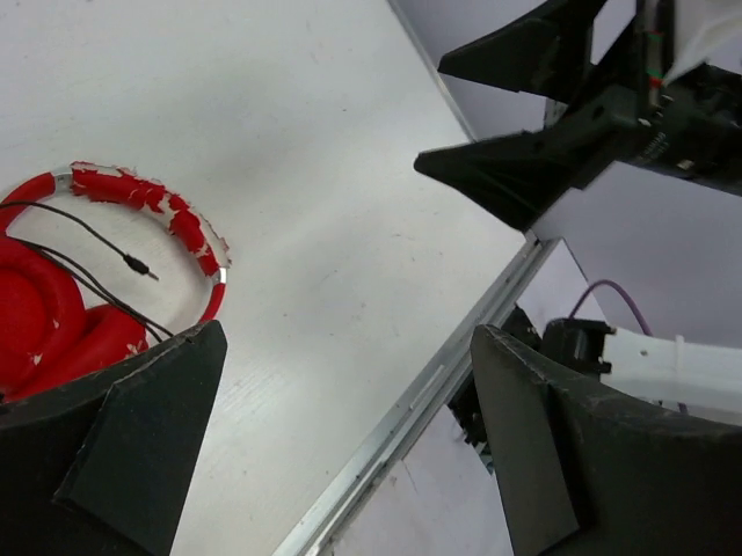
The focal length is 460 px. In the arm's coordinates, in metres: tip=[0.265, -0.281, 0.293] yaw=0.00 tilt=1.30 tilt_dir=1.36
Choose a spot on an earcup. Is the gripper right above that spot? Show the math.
Earcup: at (42, 309)
Going straight down, the gripper lands at: (150, 396)
Gap right in the picture ≈ -0.083 m
Gap up in the picture ≈ 0.043 m
Picture right, in the arm's axes = (cos(yaw), sin(yaw)) = (cos(0.00), sin(0.00)) = (1.000, 0.000)
Picture up, in the arm's axes = (-sin(yaw), cos(yaw)) = (0.000, 1.000)
Move = gap right × picture right + gap up × picture up = -0.083 × (1.000, 0.000) + 0.043 × (0.000, 1.000) = (-0.083, 0.043) m
Target = tip + move = (0.265, -0.281) + (-0.083, 0.043) = (0.182, -0.238) m
Distance to move = √((-0.083)² + 0.043²) = 0.093 m
Lined up (within 0.02 m)? 0.093 ≥ 0.02, so no
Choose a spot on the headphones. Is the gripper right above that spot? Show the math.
Headphones: at (55, 341)
Going straight down, the gripper lands at: (150, 396)
Gap right in the picture ≈ -0.073 m
Gap up in the picture ≈ 0.024 m
Picture right, in the arm's axes = (cos(yaw), sin(yaw)) = (cos(0.00), sin(0.00)) = (1.000, 0.000)
Picture up, in the arm's axes = (-sin(yaw), cos(yaw)) = (0.000, 1.000)
Move = gap right × picture right + gap up × picture up = -0.073 × (1.000, 0.000) + 0.024 × (0.000, 1.000) = (-0.073, 0.024) m
Target = tip + move = (0.265, -0.281) + (-0.073, 0.024) = (0.192, -0.257) m
Distance to move = √((-0.073)² + 0.024²) = 0.077 m
Lined up (within 0.02 m)? 0.077 ≥ 0.02, so no
